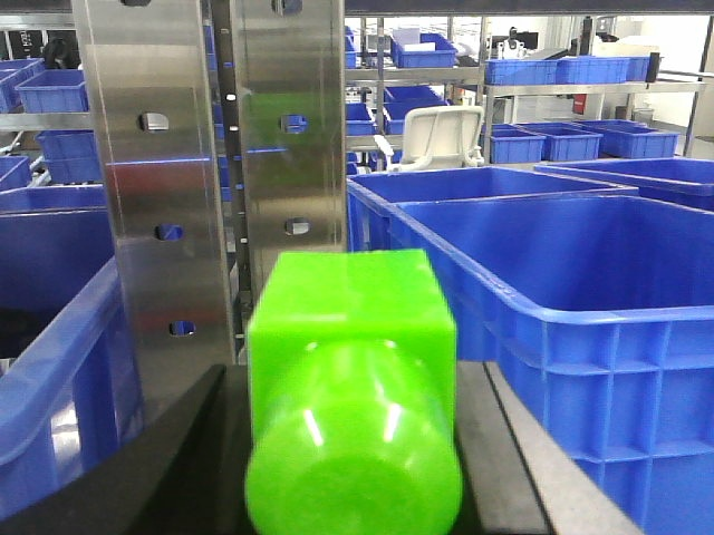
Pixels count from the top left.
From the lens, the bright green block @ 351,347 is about 8.4cm away.
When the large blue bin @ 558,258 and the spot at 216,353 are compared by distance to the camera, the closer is the spot at 216,353.
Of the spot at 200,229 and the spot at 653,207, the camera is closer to the spot at 200,229.
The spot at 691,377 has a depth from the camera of 28.0cm.
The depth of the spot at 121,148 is 22.8cm.
